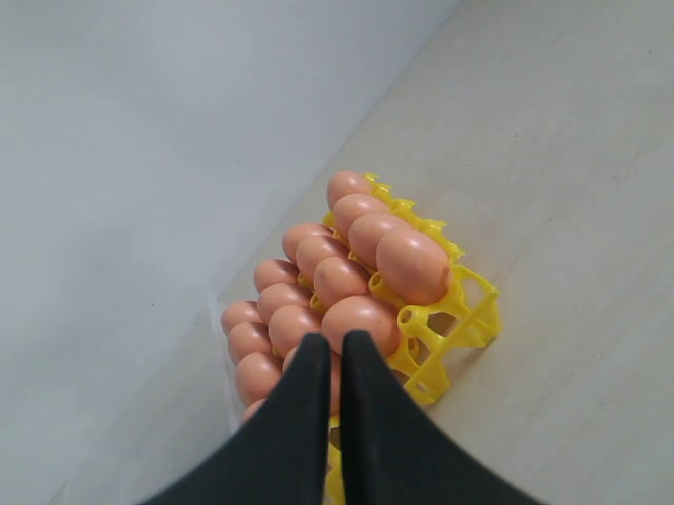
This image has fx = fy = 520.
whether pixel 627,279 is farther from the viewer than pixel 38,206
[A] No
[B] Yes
A
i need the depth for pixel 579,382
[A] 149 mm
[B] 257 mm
B
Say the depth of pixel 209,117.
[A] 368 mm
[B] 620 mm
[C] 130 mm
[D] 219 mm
B
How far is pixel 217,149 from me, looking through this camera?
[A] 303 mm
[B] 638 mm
B
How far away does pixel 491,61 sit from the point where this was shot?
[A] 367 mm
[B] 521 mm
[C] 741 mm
B
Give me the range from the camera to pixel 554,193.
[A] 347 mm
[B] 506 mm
A
